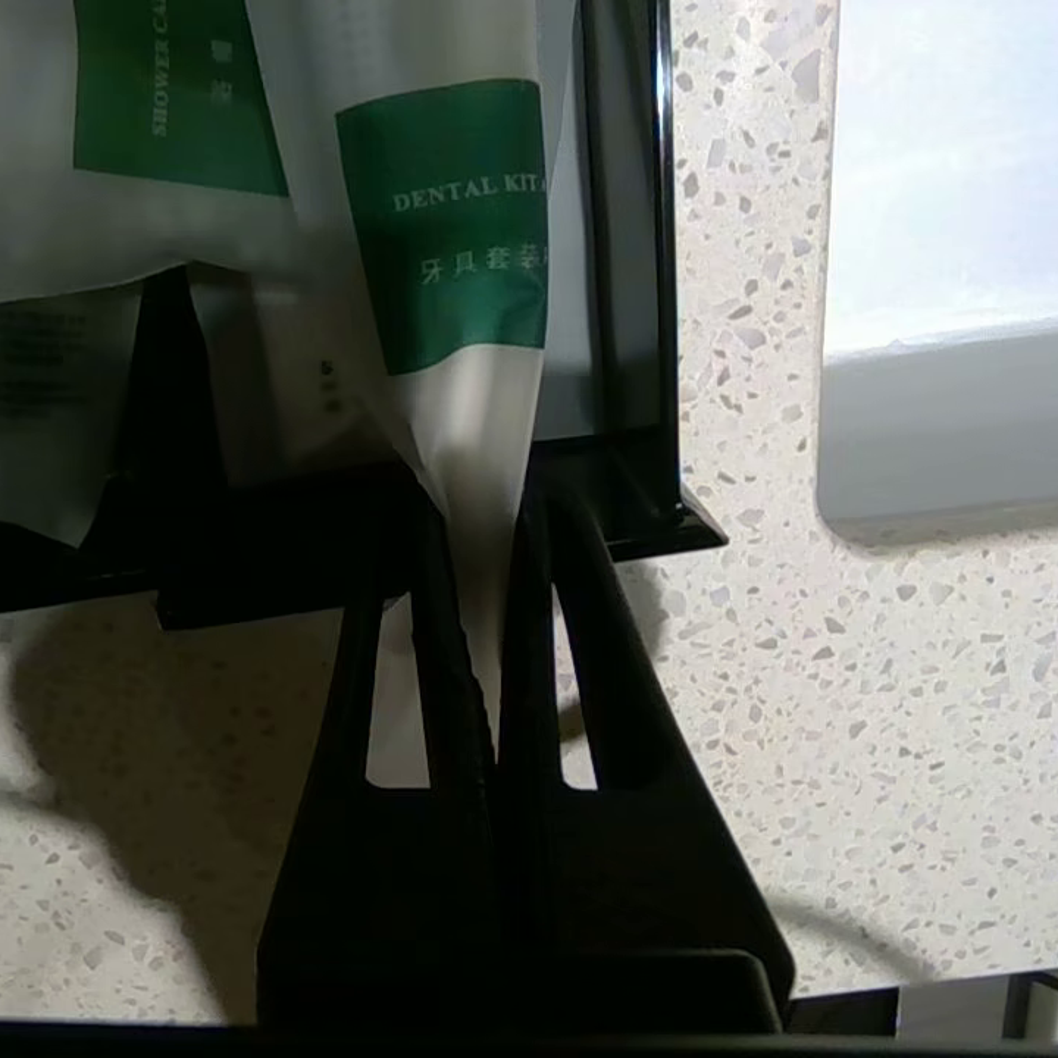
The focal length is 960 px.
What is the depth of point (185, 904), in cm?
23.2
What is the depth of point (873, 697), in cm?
21.5
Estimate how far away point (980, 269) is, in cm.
30.6
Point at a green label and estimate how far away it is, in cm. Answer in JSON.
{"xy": [441, 144], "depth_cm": 10.0}
